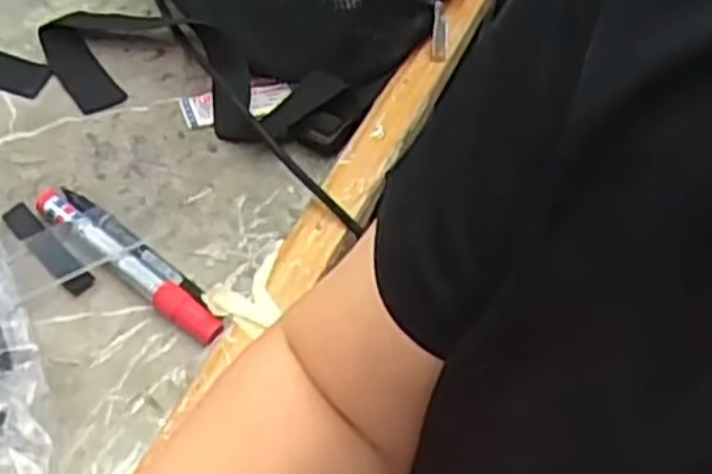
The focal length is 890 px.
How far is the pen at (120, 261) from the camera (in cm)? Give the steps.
Opposite edges: (43, 189), (221, 332)
Physical size across the line of sight ≈ 12.6 cm
Size in pixels = sqrt((221 - 43)^2 + (332 - 189)^2) = 228 px
Depth = focal length * physical size / size in pixels = 890 * 12.6 / 228 = 49.2 cm
